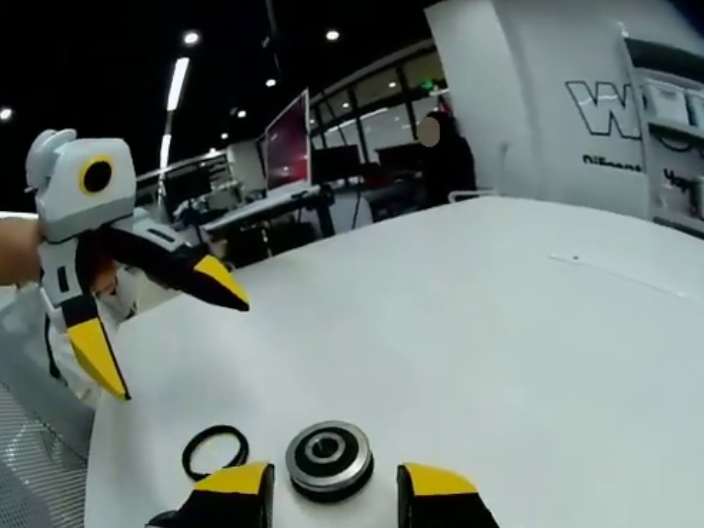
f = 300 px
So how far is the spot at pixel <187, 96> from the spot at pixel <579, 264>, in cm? 392.4 centimeters.
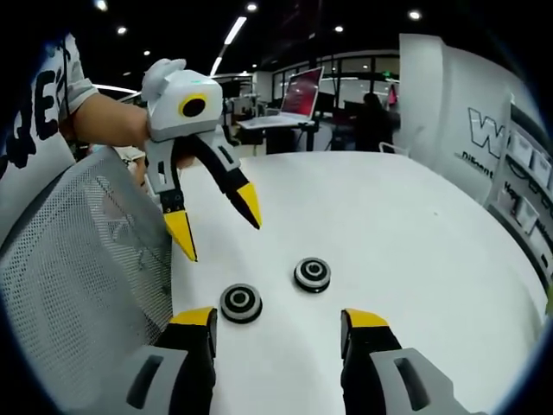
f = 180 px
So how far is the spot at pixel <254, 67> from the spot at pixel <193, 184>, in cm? 499.0 centimeters.
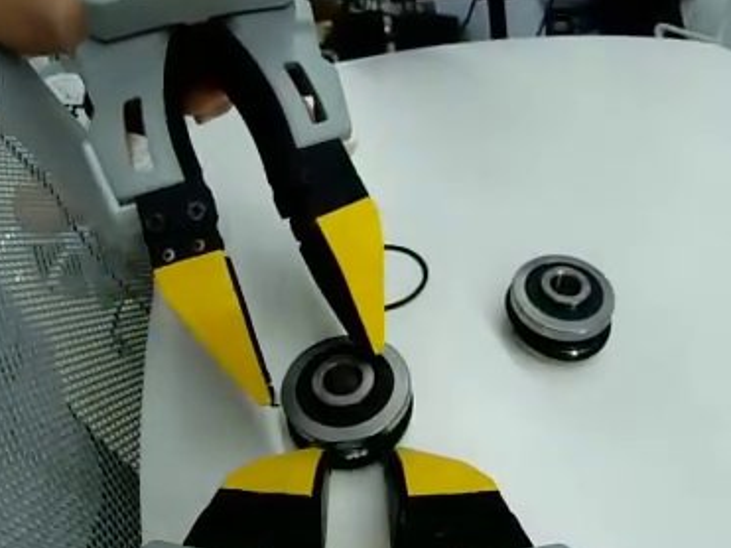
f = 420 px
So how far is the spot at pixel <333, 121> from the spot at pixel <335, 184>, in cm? 2.2 centimeters.
